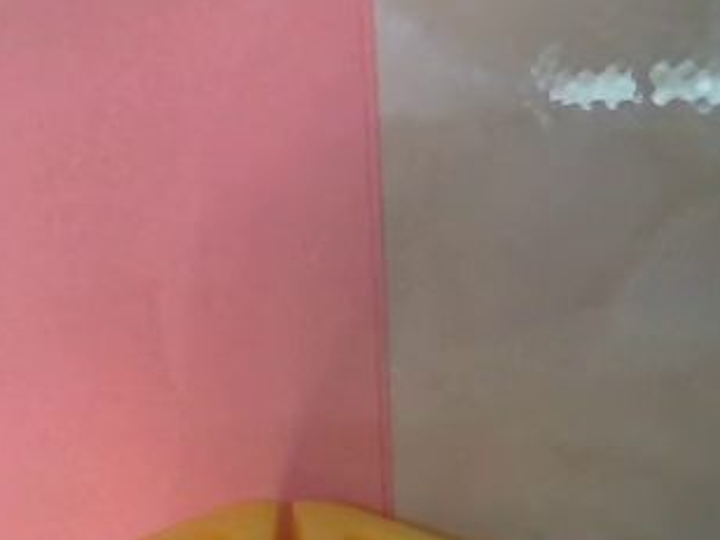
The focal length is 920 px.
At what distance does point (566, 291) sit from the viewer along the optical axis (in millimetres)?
74

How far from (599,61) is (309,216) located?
3.0 centimetres

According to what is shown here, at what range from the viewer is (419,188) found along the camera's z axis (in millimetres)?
79

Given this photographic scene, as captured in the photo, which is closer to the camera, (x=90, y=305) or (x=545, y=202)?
(x=545, y=202)

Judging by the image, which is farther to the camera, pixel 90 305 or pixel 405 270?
pixel 90 305

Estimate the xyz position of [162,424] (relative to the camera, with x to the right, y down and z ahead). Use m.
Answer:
(-0.022, 0.017, 0.101)

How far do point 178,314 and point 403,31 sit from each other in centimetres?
3.9

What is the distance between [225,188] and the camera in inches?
3.52

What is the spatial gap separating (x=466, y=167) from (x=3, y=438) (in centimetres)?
7.3

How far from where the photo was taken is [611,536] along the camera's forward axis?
7.7 cm

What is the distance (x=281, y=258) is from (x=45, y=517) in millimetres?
53

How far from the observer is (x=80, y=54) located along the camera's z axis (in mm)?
95

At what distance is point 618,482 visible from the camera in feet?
0.248

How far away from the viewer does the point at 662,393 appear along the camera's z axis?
72 mm

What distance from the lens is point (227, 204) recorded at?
9.0cm

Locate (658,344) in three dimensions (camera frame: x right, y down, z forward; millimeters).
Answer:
(22, 5, 71)

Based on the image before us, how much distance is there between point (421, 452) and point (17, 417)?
0.056 metres

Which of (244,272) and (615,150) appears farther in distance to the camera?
(244,272)

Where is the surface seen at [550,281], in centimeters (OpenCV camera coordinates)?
(1.5, 0.1, 7.5)

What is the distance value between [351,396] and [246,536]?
16 millimetres

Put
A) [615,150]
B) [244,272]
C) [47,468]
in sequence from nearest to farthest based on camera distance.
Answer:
[615,150] → [244,272] → [47,468]

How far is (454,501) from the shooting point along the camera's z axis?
84 mm

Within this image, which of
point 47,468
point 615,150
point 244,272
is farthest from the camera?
point 47,468
